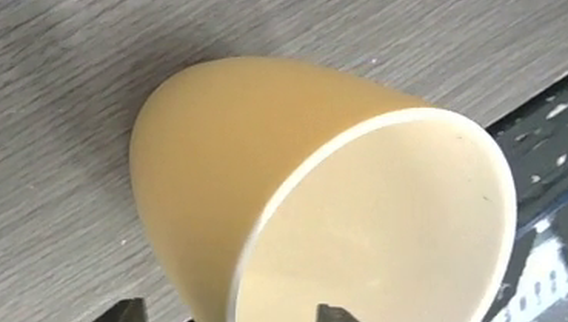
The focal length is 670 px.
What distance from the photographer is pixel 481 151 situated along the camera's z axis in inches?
6.20

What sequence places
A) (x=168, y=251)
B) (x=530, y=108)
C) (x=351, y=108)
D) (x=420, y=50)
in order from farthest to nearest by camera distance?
(x=530, y=108) > (x=420, y=50) > (x=168, y=251) > (x=351, y=108)

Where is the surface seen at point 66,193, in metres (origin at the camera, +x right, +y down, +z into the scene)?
(-0.072, 0.011, 0.216)

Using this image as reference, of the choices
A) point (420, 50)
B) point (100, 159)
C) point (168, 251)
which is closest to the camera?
point (168, 251)

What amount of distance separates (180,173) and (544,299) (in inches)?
11.11

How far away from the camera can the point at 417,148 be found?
17.4cm

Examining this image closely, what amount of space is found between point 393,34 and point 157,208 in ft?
0.433

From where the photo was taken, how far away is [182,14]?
0.217m

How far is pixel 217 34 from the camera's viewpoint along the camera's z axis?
226 millimetres

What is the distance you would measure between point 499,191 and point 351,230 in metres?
0.051

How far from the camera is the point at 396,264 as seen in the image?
19.2cm

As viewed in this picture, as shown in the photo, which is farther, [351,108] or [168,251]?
[168,251]

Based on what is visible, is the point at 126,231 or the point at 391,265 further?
the point at 126,231

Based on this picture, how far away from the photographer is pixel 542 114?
322mm

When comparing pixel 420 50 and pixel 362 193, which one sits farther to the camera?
pixel 420 50

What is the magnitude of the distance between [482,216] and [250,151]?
0.216 feet

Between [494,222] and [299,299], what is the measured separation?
2.33 inches

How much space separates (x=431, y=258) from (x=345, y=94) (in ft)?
0.196

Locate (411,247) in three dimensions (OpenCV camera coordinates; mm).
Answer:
(36, 25, 189)

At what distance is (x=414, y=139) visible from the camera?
0.171 m

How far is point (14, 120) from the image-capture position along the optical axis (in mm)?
201

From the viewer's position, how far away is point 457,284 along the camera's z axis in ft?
0.588

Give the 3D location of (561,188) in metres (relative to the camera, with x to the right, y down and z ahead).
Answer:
(0.141, 0.015, 0.348)
